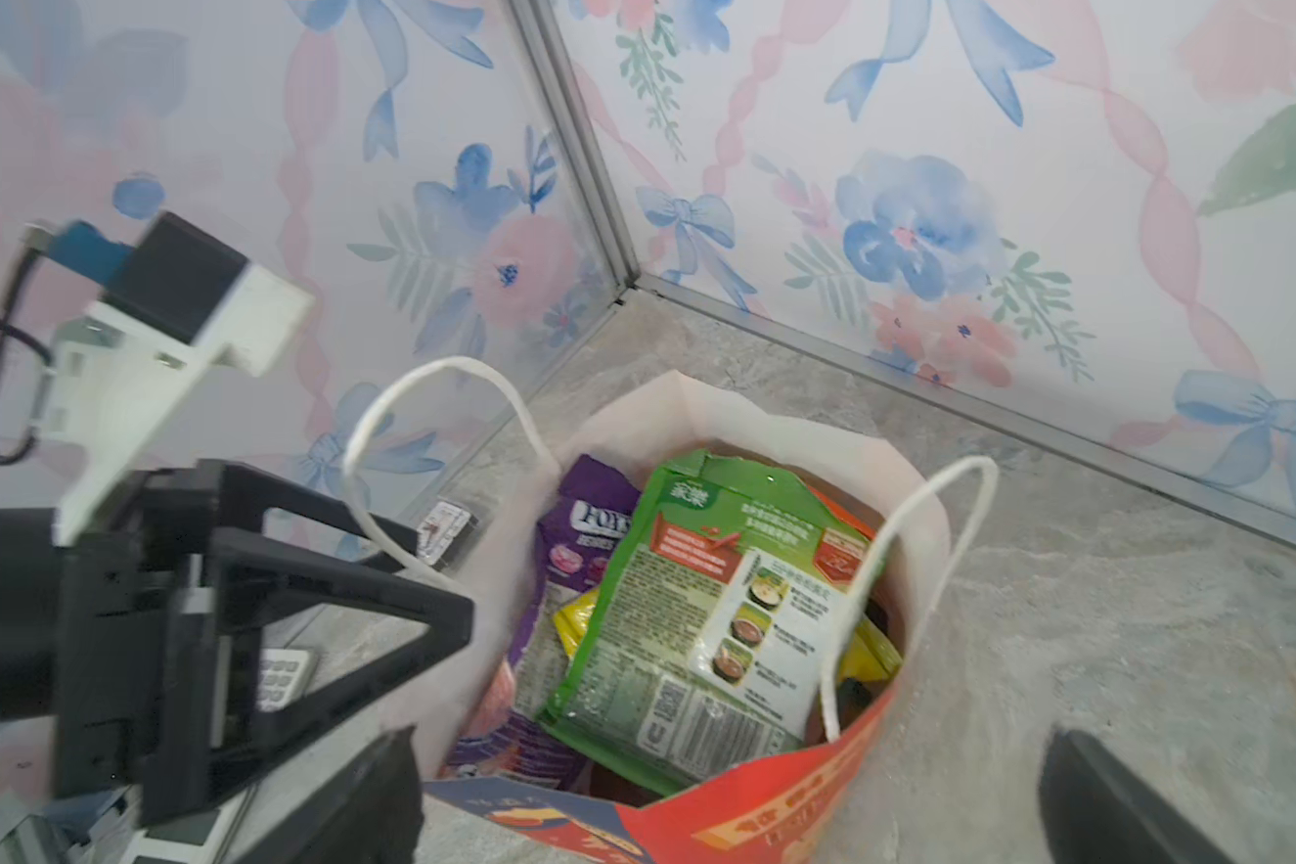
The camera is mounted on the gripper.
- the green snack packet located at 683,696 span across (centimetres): 11
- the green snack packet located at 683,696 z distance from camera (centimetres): 30
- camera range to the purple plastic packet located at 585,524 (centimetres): 32
